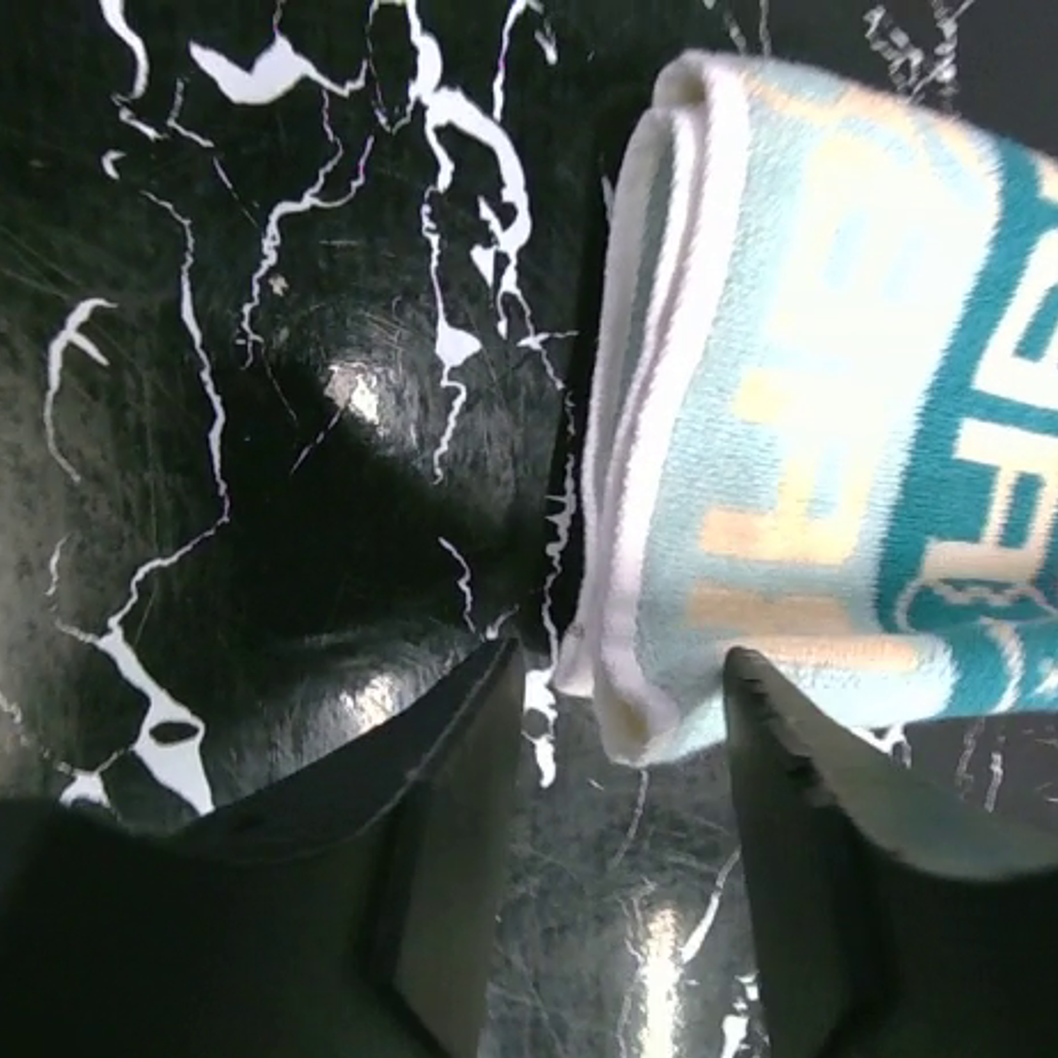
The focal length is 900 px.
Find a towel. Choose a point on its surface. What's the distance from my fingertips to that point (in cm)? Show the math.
Where the fingertips would meet: at (623, 675), depth ≈ 14.9 cm
Towel: at (965, 430), depth ≈ 19.4 cm
Ahead = object depth − fingertip depth = 19.4 − 14.9 = 4.5 cm
Right of the fingertips ≈ 7.4 cm
Down from the fingertips ≈ -4.7 cm
Total distance = √(ahead² + right² + down²) = √(4.5² + 7.4² + (-4.7)²) = 9.9 cm
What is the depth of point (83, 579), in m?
0.14
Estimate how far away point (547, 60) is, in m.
0.15
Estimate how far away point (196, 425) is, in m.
0.14
